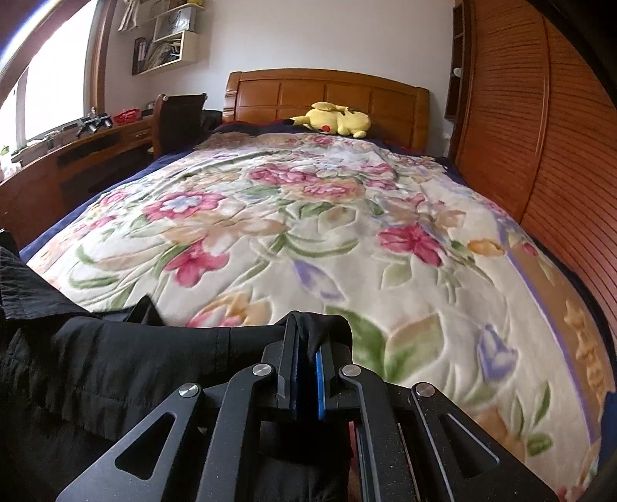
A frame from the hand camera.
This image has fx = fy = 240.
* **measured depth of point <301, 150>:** 1073 millimetres
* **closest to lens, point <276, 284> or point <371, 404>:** Point <371, 404>
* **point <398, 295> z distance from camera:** 315 millimetres
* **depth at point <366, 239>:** 431 millimetres
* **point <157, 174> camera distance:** 745 millimetres
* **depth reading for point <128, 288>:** 292 millimetres
